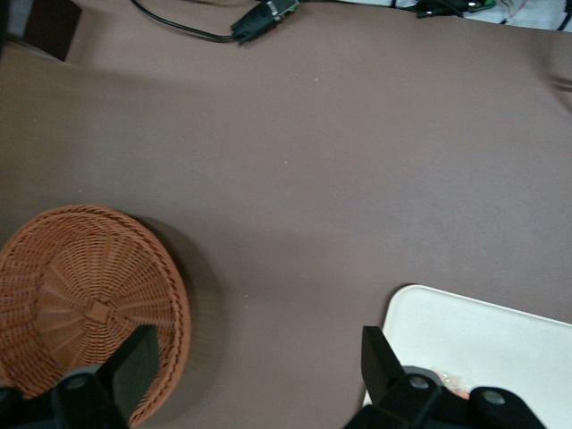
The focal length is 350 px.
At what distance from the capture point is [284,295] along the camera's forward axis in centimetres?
45.3

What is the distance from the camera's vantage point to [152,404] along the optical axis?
419 mm

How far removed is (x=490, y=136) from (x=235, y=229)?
0.34 metres

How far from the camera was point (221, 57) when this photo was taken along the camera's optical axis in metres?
0.47

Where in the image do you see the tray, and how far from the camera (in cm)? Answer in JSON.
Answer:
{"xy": [483, 340], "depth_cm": 41.4}

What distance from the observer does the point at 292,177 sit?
0.45 meters

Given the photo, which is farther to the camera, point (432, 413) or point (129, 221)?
point (129, 221)

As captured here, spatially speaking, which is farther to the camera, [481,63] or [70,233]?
[70,233]

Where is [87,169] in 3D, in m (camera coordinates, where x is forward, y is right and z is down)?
(0.495, -0.289, -0.072)

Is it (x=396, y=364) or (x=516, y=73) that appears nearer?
(x=396, y=364)

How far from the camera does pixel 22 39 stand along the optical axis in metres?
0.45

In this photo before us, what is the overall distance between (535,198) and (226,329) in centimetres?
41.7

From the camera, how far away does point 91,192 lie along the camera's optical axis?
0.49 m

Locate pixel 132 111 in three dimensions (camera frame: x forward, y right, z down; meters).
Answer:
(0.485, -0.219, -0.152)

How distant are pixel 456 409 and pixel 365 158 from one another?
0.37 m

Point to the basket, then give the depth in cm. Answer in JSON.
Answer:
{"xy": [80, 295], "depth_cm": 47.6}

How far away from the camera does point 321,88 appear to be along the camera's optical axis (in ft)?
1.46

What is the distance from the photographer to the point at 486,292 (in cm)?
41.5

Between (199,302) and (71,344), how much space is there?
19.5 centimetres
